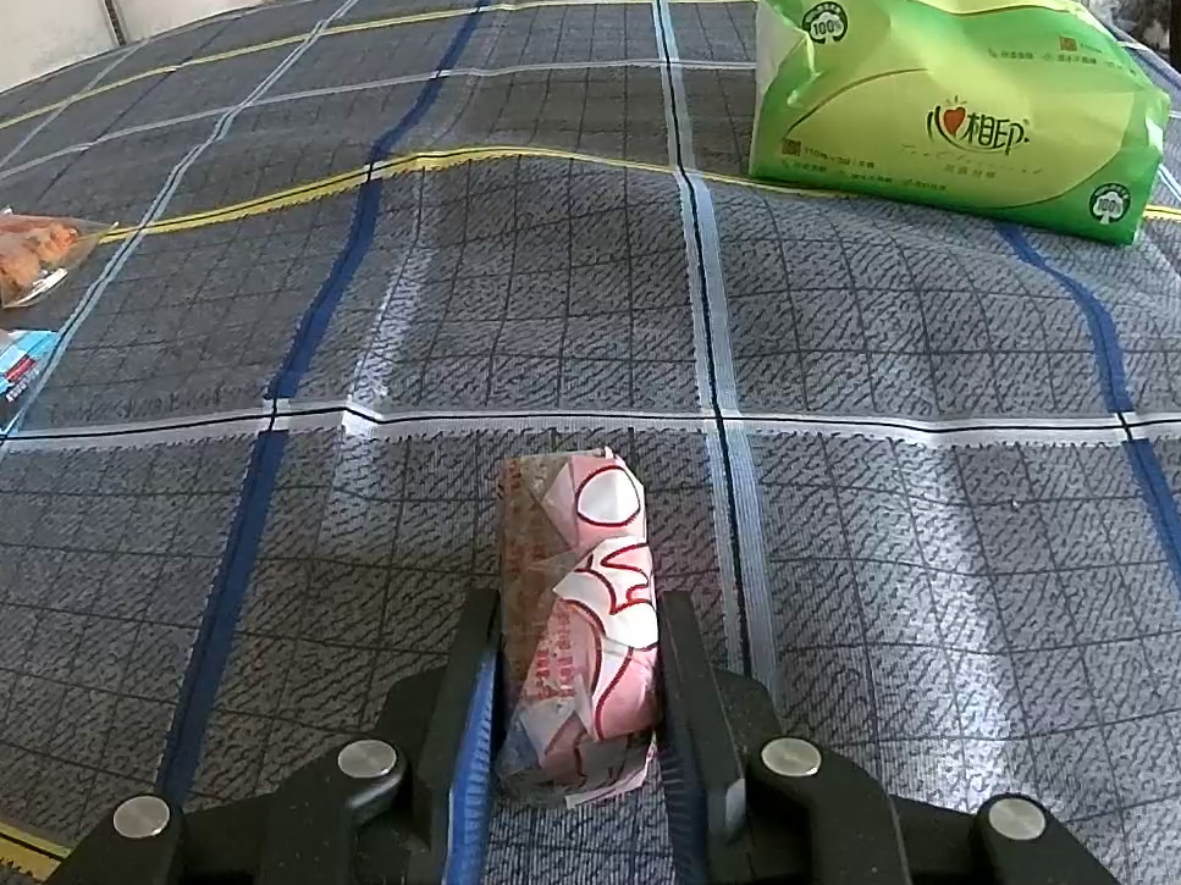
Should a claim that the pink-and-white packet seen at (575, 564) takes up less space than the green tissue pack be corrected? no
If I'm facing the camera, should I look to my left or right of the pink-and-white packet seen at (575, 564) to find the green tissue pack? left
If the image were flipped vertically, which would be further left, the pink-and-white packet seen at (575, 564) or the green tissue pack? the pink-and-white packet
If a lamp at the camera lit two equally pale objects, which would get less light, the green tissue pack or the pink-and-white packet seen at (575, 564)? the green tissue pack
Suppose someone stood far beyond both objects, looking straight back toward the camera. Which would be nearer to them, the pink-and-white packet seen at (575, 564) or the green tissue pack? the green tissue pack
